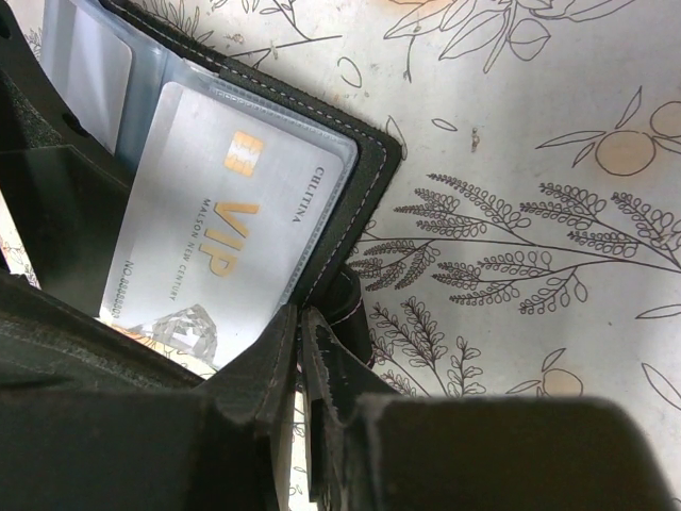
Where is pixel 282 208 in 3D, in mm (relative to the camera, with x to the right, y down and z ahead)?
(-18, -15, 142)

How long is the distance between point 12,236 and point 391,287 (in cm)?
19.4

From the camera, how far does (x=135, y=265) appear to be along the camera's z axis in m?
0.153

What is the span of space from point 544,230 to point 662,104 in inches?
1.45

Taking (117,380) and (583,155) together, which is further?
(583,155)

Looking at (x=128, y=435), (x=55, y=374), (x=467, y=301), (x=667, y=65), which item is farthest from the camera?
(x=467, y=301)

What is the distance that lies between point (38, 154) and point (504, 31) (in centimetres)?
13.2

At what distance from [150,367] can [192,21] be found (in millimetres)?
126

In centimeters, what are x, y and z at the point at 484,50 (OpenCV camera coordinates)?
(3.7, -5.3, 12.3)

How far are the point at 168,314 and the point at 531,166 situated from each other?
0.123 meters

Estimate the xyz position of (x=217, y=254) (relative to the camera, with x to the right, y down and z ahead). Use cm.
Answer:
(-4.1, 0.0, 15.1)

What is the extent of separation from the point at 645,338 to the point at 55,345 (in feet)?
0.436

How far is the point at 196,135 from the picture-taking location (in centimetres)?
14.6

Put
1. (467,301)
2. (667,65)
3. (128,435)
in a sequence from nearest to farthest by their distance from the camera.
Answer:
(128,435) → (667,65) → (467,301)

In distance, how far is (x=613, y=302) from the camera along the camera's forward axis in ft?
0.391

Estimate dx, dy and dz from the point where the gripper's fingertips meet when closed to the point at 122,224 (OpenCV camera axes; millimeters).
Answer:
(-61, -31, 4)

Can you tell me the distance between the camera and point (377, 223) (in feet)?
0.462

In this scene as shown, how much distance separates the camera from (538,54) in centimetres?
11.8

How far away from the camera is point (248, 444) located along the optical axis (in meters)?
0.050

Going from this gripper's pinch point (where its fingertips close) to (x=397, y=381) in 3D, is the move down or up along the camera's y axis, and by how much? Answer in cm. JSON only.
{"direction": "down", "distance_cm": 1.9}

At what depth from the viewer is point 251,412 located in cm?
6.5

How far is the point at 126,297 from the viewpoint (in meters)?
0.155

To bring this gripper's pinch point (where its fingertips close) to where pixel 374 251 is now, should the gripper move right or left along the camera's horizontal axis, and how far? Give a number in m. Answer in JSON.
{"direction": "right", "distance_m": 0.024}

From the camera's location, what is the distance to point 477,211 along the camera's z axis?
129mm

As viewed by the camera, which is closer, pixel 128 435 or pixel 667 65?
pixel 128 435

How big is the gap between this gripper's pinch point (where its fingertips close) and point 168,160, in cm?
6.8

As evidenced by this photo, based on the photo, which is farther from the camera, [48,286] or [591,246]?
[48,286]
